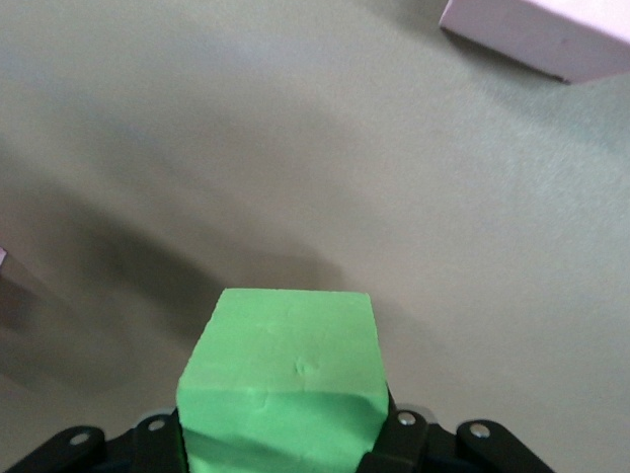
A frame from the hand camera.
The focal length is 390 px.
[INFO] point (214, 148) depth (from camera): 18.9 centimetres
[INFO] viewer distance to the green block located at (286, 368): 11.4 centimetres
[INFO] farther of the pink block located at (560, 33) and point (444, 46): point (444, 46)
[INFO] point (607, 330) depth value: 18.7 centimetres
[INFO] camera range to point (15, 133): 20.1 centimetres
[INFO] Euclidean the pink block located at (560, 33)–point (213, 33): 13.7 centimetres
